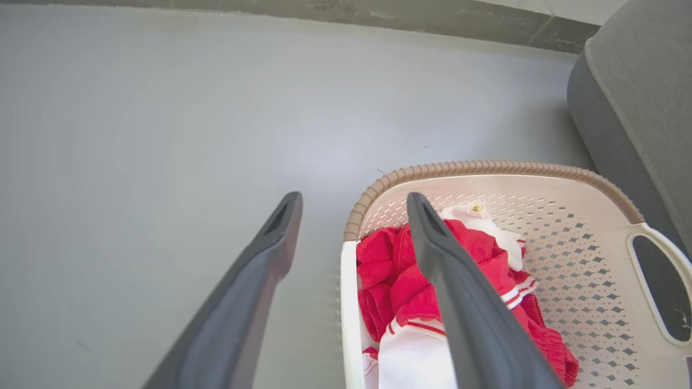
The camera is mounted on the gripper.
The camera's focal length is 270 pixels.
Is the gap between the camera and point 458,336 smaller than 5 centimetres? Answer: No.
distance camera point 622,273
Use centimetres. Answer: 23 centimetres.
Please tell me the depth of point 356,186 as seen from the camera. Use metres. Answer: 0.33 metres.
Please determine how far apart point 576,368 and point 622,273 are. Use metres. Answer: 0.10 metres.
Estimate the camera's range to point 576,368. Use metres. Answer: 0.23 metres.
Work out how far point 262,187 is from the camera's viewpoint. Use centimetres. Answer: 31 centimetres.
